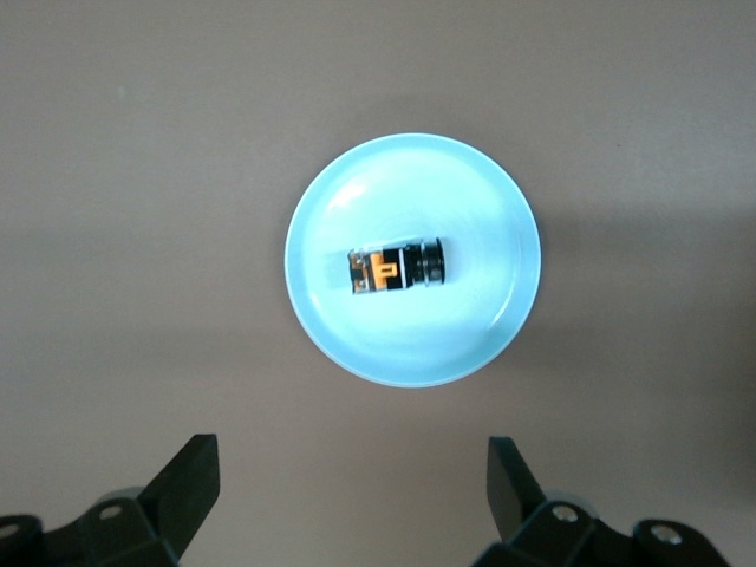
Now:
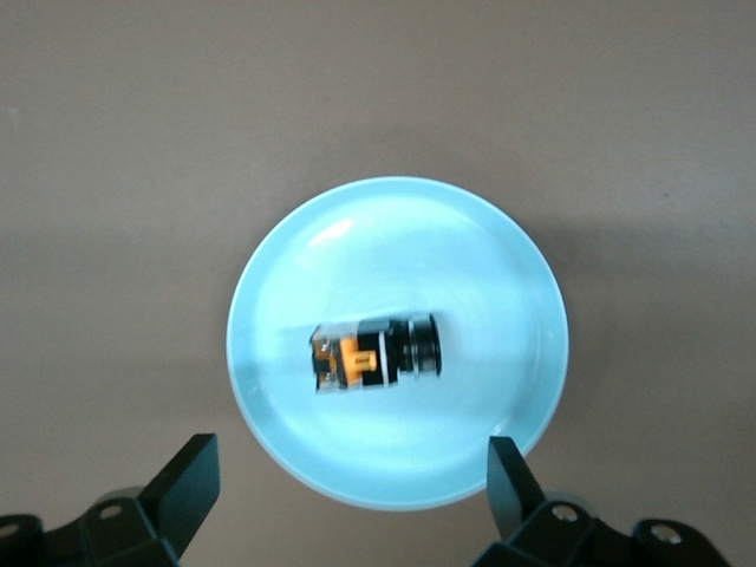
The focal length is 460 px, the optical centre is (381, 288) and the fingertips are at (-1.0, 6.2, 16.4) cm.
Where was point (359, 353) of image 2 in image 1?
[384, 265]
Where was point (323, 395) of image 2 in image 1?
[357, 295]
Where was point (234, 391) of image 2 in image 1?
[291, 299]
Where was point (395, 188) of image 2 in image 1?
[411, 142]
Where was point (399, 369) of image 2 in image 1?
[414, 278]
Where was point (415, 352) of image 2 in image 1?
[425, 265]
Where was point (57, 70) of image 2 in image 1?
[152, 56]
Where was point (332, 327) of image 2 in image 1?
[363, 249]
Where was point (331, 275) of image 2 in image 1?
[362, 211]
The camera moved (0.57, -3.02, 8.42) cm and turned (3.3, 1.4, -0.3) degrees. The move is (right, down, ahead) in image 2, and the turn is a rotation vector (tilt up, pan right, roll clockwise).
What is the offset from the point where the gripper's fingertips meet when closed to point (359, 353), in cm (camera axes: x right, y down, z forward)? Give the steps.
In image 1: (384, 265)
Lens distortion: small
With the camera's turn undone = (384, 265) rotated by (-3.3, -1.4, 0.3) degrees = (373, 291)
Parallax in y = 291 - 353 = -62 px
Pixels from centre = 291 - 288 = 3 px
Depth = (focal length · move down - pixels from centre · move ahead) / parallax = (460 · (-3.02) - 3 · 8.42) / (-62) = (-1389.2 - 25.26) / (-62) = -1414.46 / (-62) = 22.8 cm
Right of the camera = (x - centre x) · depth / focal length = (359 - 381) · 22.8 / 460 = -1.1 cm
Down from the camera = (y - centre y) · depth / focal length = (353 - 288) · 22.8 / 460 = 3.2 cm
From the fingertips = (right, down, depth) - fingertips = (-1.1, 3.2, 22.8) - (-1.0, 6.2, 16.4) = (-0.1, -3.0, 6.4) cm
Is that point where the fingertips would close? no
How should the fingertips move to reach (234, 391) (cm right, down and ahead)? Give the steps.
In image 1: (291, 299)
Lens distortion: small
With the camera's turn undone = (291, 299) rotated by (-3.3, -1.4, 0.3) degrees = (279, 325)
Parallax in y = 325 - 391 = -66 px
Pixels from centre = 325 - 288 = 37 px
Depth = (focal length · move down - pixels from centre · move ahead) / parallax = (460 · (-3.02) - 37 · 8.42) / (-66) = (-1389.2 - 311.54) / (-66) = -1700.74 / (-66) = 25.8 cm
Right of the camera = (x - centre x) · depth / focal length = (234 - 381) · 25.8 / 460 = -8.2 cm
Down from the camera = (y - centre y) · depth / focal length = (391 - 288) · 25.8 / 460 = 5.8 cm
From the fingertips = (right, down, depth) - fingertips = (-8.2, 5.8, 25.8) - (-1.0, 6.2, 16.4) = (-7.2, -0.4, 9.4) cm
Is that point where the fingertips would close? no
